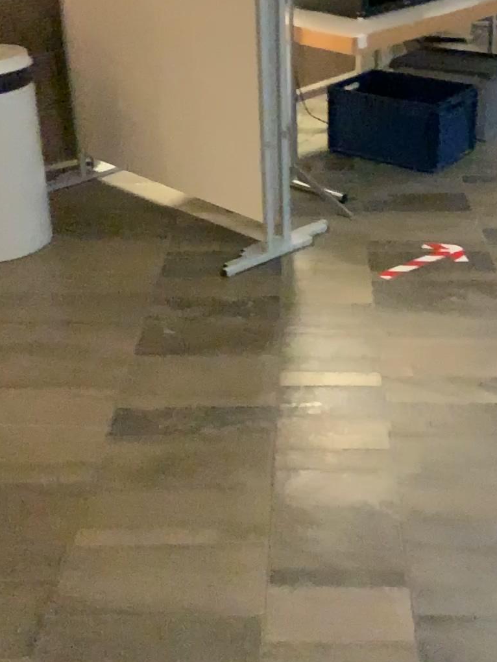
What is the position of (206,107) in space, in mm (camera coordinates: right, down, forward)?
(-158, -817, 3737)

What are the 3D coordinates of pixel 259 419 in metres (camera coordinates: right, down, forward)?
(0.03, 0.24, 2.87)

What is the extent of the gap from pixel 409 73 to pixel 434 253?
1.40 m

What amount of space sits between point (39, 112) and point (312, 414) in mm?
2280

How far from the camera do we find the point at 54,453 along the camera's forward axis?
2755mm

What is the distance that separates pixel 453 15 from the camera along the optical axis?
14.1 ft

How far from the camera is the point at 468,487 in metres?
2.55

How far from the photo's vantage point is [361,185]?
4.37 m

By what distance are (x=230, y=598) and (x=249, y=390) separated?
844 mm

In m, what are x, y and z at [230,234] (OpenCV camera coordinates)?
(-0.07, -0.37, 3.98)

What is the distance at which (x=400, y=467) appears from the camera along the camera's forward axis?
8.65ft

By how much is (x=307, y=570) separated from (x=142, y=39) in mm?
2331

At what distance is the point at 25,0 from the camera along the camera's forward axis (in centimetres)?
425

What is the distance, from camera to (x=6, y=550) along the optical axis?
242 centimetres

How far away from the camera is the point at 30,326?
134 inches

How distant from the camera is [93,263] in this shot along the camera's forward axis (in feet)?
12.5
